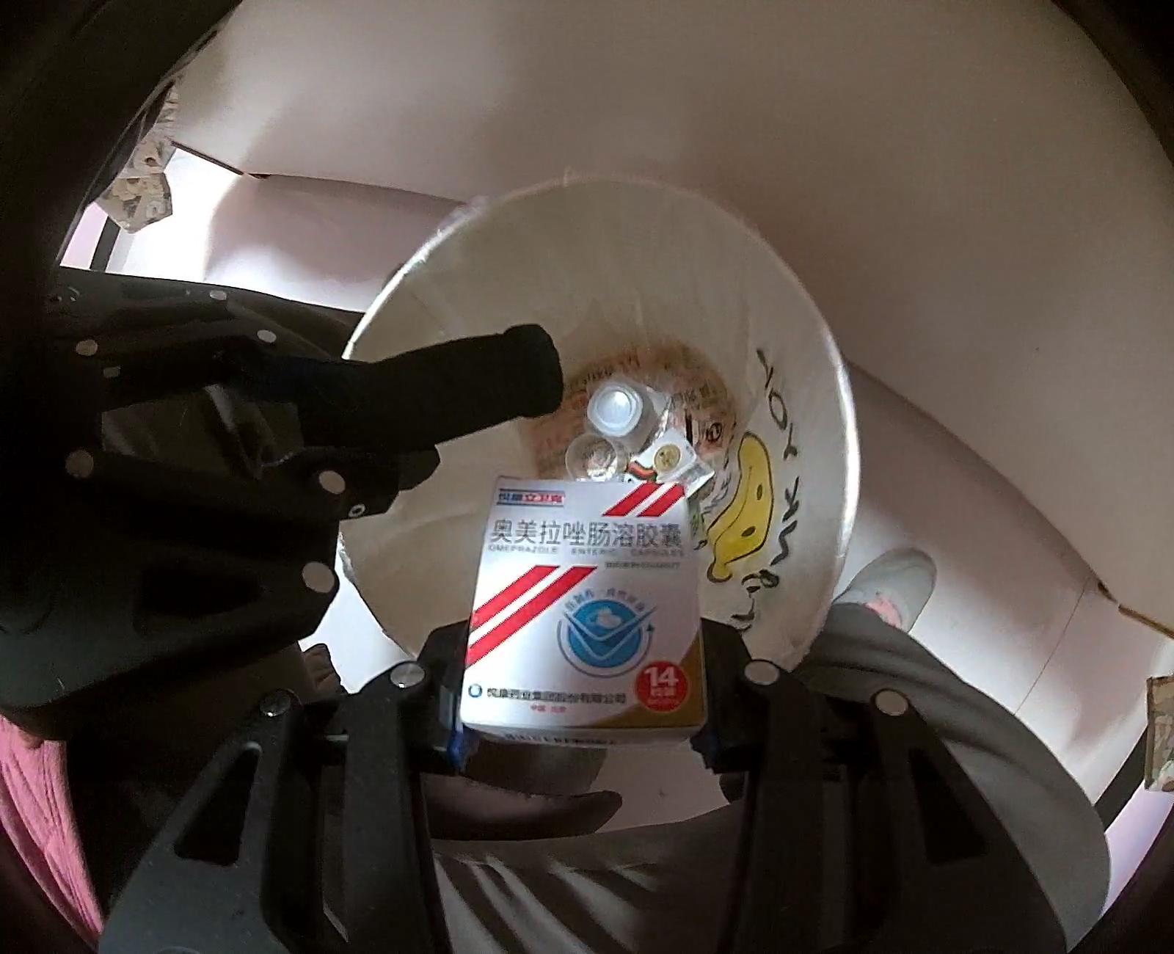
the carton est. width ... 4.2 cm
